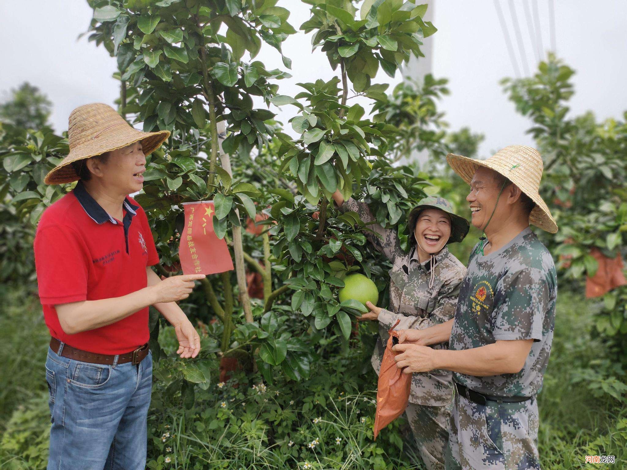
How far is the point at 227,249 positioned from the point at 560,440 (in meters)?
2.65

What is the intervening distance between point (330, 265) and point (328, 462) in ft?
3.15

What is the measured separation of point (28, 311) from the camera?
5055 mm

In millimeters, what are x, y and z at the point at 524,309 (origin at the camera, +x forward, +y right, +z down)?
(1452, 720, 254)

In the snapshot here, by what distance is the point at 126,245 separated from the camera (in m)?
1.67

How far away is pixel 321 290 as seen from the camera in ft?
6.63

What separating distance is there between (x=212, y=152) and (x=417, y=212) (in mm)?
1046

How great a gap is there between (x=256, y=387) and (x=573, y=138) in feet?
13.1

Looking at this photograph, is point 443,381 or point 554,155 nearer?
point 443,381

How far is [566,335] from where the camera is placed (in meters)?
4.73

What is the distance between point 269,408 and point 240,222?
3.44 feet

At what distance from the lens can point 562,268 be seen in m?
4.52

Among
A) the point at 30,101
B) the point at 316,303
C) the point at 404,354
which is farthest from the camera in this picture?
the point at 30,101

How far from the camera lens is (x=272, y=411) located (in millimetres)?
2291

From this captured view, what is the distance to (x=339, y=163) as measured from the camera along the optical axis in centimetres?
189

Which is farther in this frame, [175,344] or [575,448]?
[175,344]

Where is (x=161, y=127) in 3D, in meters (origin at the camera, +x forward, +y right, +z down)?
(2.09, -0.75, -0.53)

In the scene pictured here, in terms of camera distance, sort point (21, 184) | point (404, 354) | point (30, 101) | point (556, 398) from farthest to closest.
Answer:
point (30, 101) → point (556, 398) → point (21, 184) → point (404, 354)

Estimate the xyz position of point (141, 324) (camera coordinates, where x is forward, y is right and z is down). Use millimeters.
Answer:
(1747, -707, 367)

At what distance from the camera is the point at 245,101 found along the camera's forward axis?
6.97 ft

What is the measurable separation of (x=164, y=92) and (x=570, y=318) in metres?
5.16

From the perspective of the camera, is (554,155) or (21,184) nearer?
(21,184)

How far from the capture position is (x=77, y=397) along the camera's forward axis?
155 cm
